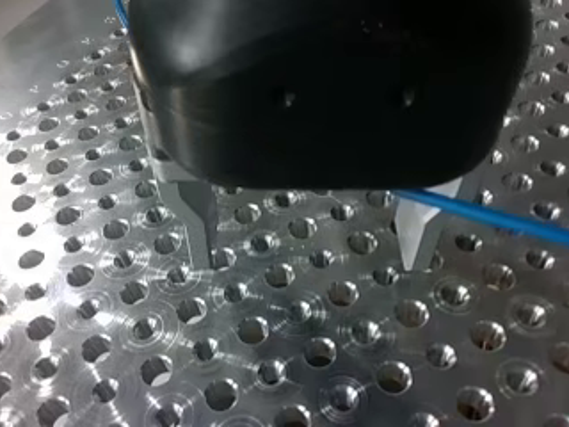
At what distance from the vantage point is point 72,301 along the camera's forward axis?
0.542 feet

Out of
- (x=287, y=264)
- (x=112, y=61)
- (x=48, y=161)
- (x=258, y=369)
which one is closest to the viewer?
(x=258, y=369)

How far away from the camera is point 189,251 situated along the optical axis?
0.571 feet

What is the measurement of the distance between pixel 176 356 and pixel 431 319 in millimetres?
72

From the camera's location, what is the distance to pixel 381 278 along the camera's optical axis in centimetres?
16.4

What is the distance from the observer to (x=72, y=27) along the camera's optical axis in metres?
0.279

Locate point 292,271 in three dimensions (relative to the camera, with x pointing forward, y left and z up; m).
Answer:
(0.166, -0.002, -0.018)

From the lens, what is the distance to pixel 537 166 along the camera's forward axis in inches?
7.32

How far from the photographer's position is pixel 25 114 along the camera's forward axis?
23.2 cm

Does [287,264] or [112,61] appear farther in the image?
[112,61]

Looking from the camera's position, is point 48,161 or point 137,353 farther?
point 48,161

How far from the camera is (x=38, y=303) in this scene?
16.6cm

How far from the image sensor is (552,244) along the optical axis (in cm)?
16.4

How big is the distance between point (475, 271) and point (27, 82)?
0.210m

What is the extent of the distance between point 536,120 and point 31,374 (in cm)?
18.8

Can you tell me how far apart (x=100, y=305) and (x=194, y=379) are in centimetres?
4.1

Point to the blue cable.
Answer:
[528,228]

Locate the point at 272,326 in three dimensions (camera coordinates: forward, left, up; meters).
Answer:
(0.154, 0.003, -0.032)
